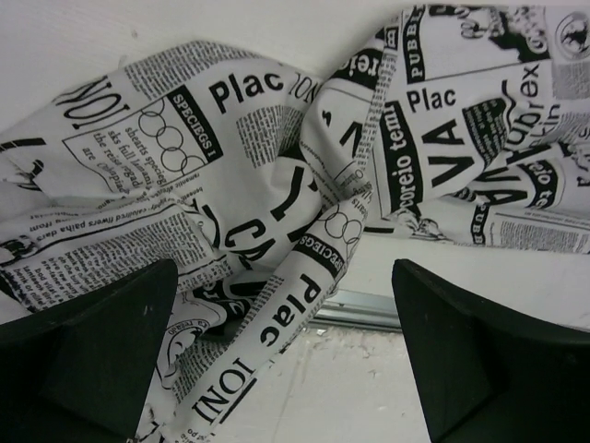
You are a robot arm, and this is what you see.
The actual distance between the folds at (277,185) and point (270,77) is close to 0.09 m.
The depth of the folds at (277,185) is 0.26 m.
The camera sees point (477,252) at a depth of 0.40 m.
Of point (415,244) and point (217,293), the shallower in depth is point (217,293).
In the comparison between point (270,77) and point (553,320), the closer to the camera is point (270,77).
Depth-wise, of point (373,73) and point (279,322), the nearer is point (279,322).
